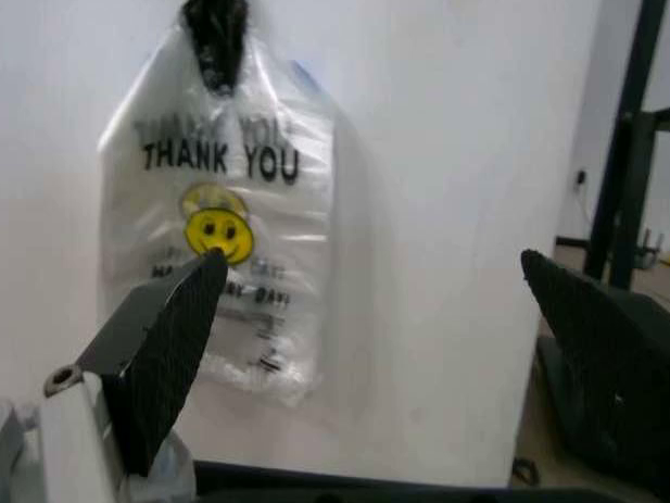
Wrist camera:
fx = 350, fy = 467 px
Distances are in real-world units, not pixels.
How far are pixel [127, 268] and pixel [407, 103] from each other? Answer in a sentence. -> In the real scene, pixel [127, 268] and pixel [407, 103] are separated by 425 mm, point to point.
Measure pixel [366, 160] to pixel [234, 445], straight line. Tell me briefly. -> From pixel [366, 160] to pixel [234, 445] it is 417 mm.
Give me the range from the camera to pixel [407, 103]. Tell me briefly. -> Pixel [407, 103] has a depth from the camera of 490 mm.
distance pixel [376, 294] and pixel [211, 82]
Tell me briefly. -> The Euclidean distance from pixel [376, 294] to pixel [211, 82] measures 324 mm.
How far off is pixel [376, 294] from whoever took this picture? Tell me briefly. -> The z-distance from the camera to pixel [376, 294] is 542 mm.
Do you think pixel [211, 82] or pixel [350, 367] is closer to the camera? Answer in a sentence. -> The nearer to the camera, of pixel [211, 82] and pixel [350, 367], is pixel [211, 82].
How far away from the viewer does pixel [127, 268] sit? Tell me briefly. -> The depth at pixel [127, 268] is 486 mm.
